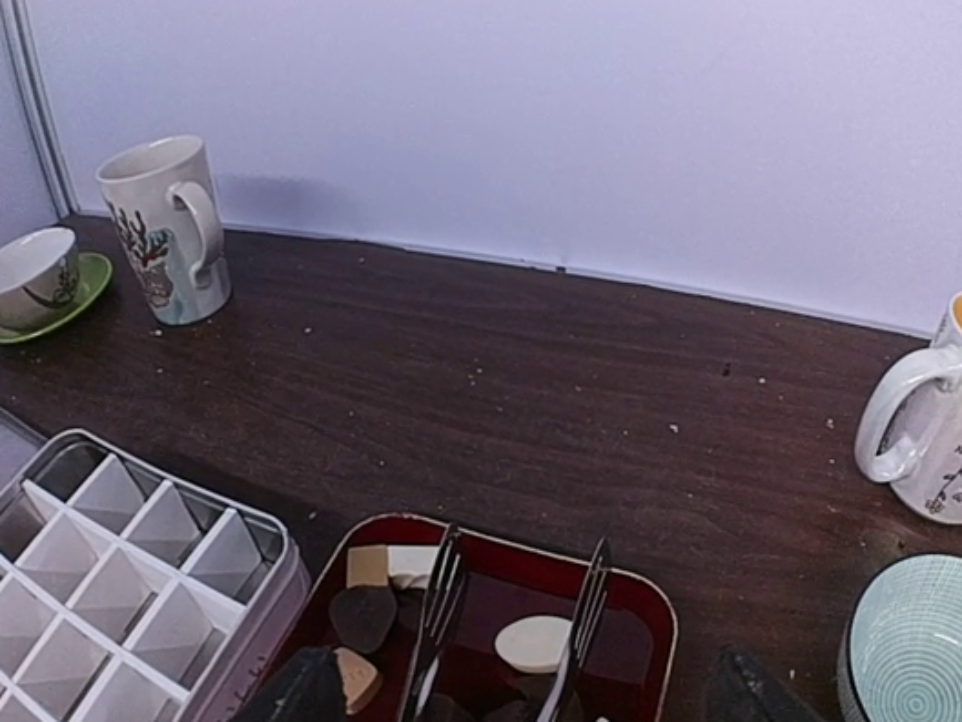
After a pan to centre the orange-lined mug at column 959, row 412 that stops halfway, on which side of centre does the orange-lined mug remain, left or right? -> right
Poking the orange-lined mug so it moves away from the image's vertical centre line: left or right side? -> left
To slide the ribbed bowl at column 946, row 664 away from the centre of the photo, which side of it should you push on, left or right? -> left
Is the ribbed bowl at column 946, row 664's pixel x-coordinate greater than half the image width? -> yes
